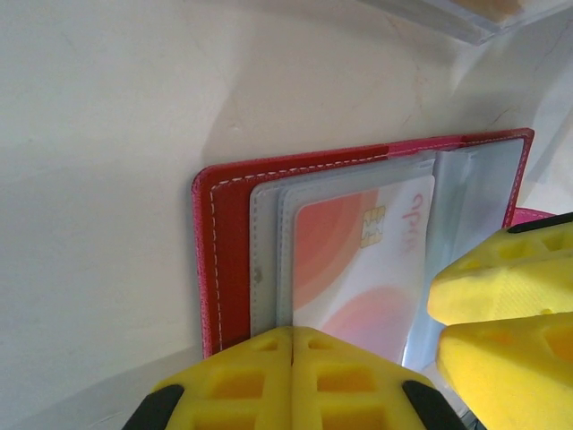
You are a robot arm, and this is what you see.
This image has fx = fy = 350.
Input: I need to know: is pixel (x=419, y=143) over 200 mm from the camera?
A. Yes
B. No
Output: B
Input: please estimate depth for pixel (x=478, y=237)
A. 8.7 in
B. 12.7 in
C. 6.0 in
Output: C
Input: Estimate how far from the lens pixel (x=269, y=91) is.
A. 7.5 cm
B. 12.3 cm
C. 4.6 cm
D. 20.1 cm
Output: A
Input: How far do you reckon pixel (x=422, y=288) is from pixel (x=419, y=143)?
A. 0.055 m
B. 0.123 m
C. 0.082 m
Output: A
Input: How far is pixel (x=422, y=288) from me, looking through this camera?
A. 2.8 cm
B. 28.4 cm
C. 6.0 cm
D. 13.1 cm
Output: D
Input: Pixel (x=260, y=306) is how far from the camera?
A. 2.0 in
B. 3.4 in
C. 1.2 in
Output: B
